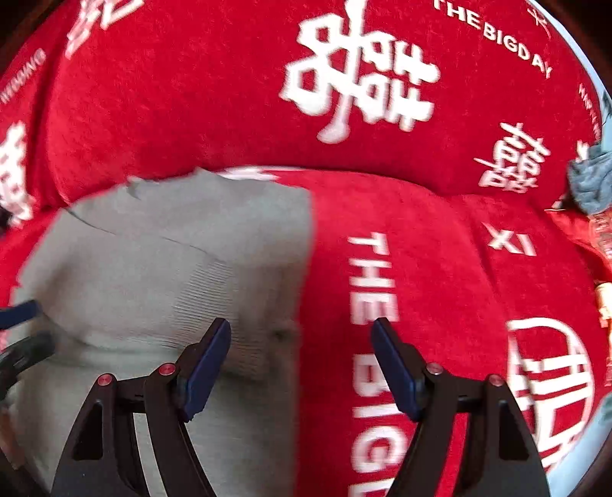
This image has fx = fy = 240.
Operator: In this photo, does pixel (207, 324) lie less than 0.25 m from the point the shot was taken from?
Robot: yes
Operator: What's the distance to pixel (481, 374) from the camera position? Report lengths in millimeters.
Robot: 138
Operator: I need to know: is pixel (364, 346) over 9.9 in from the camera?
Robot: no
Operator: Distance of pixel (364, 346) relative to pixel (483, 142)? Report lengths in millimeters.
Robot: 365
